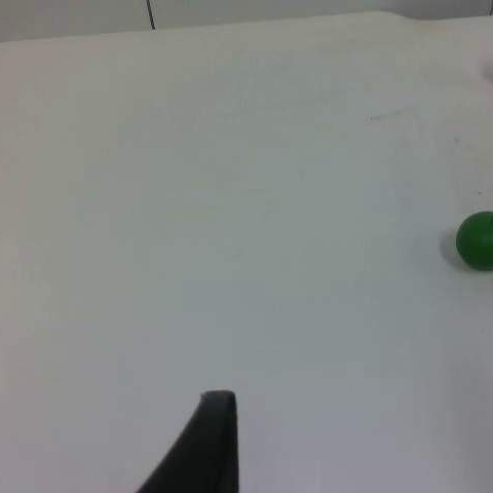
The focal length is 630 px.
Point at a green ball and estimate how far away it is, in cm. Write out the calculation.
Pixel: (485, 241)
Endpoints: (487, 211), (487, 270)
Apparent size = 270 - 211 = 59 px
Actual size ≈ 4.5 cm
Depth = focal length · actual size / apparent size = 630 · 4.5 / 59 = 48.1 cm
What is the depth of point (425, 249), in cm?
50.3
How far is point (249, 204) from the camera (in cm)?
54.5
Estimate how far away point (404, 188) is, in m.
0.550
